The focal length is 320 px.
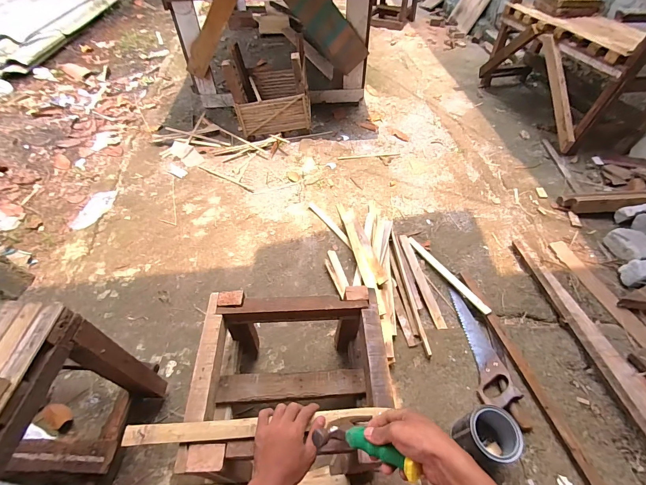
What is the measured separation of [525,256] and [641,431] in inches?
21.40

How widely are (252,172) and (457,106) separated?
4.194 ft

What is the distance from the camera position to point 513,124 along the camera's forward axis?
5.608 ft

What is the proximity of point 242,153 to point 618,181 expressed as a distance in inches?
67.76

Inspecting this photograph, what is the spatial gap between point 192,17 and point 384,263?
60.20 inches

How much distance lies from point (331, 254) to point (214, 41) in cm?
125.9

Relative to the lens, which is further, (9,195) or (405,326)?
(9,195)

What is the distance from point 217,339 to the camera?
657 mm

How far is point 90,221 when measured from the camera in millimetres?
1316

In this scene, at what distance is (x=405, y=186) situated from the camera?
4.716 ft

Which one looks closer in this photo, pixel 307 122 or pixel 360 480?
pixel 360 480

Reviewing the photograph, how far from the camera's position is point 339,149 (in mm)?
1630

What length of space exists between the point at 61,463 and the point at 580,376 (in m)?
1.313

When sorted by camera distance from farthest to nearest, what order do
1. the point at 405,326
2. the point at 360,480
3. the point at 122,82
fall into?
the point at 122,82, the point at 405,326, the point at 360,480

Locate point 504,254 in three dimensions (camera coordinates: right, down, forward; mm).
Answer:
(677, 43, 1178)

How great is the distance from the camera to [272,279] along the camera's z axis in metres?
1.116

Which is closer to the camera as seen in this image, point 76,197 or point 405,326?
point 405,326

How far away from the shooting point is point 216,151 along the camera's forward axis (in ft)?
5.437

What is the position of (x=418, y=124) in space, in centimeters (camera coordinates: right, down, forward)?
(54.5, -67.1, 180.0)

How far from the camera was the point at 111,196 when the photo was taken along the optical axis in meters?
1.429

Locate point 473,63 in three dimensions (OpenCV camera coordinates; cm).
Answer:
(107.1, -126.8, 225.0)

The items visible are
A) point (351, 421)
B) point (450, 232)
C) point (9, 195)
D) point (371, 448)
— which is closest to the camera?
point (371, 448)

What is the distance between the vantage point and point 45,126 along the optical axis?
175.6 cm
